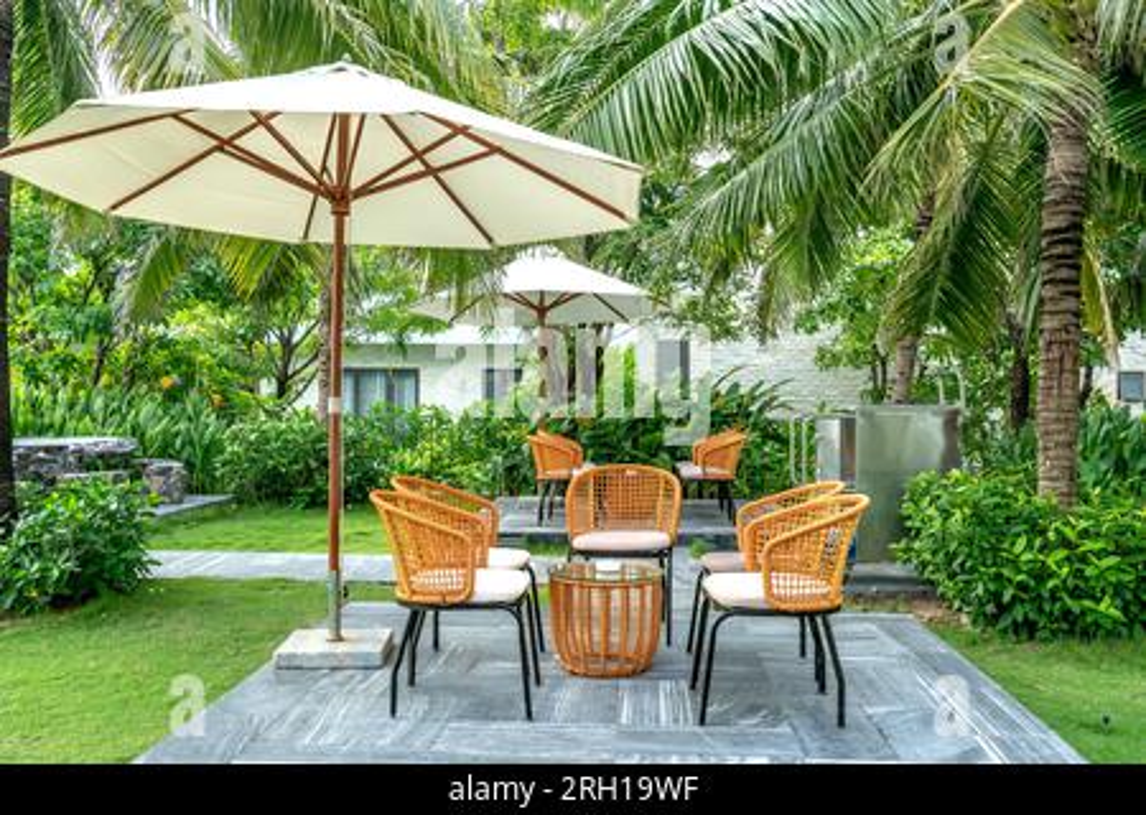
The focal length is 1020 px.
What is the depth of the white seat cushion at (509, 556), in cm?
514.8
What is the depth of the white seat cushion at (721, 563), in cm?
514.1
